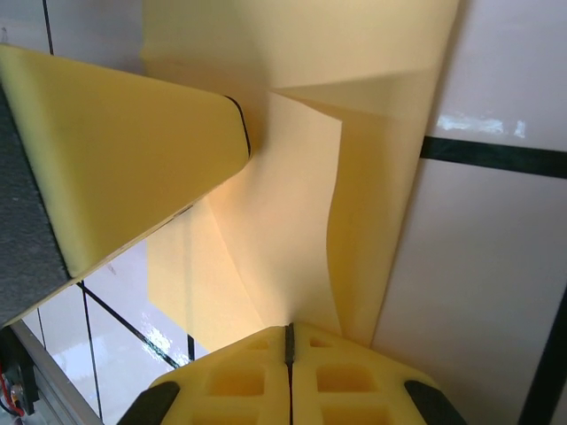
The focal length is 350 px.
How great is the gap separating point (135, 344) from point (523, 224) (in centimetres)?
16.5

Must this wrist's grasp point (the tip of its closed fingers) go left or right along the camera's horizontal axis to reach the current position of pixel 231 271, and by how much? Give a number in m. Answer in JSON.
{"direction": "left", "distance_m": 0.018}

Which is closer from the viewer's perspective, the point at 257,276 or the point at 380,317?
the point at 380,317

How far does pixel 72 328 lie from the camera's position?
226 mm

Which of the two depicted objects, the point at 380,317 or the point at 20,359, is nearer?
the point at 380,317

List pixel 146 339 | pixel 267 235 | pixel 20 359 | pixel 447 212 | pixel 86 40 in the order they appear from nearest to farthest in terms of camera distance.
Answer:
pixel 447 212, pixel 267 235, pixel 86 40, pixel 146 339, pixel 20 359

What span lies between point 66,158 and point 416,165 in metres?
0.059

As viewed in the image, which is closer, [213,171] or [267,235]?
[213,171]

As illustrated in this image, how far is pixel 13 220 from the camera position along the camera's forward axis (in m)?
0.052

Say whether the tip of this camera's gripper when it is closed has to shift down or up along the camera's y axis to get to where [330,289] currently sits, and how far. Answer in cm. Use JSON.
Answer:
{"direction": "up", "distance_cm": 1.7}

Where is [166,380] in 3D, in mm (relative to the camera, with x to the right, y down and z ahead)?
(-22, 30, 64)

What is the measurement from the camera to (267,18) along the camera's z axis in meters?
0.079

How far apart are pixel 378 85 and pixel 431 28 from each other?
0.012m

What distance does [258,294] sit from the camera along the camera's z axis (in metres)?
0.101

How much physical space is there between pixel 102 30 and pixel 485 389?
157 millimetres

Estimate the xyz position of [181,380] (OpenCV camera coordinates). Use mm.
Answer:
(-19, 30, 64)

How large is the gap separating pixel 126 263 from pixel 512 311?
14.4 centimetres

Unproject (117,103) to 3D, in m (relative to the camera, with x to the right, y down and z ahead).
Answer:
(-0.027, -0.018, 0.056)

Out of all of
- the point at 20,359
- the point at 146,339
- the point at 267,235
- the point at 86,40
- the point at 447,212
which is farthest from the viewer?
the point at 20,359

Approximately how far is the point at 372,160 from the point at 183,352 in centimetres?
11.0

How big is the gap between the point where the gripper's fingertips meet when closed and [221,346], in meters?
0.036

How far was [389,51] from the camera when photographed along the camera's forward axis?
6.4 centimetres

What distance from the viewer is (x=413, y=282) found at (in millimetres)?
71

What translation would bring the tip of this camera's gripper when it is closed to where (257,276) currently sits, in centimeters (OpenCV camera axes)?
(-0.9, -1.7, 0.6)

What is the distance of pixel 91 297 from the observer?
7.51 inches

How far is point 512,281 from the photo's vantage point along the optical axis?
5.9 cm

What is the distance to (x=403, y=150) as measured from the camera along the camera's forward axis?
66 millimetres
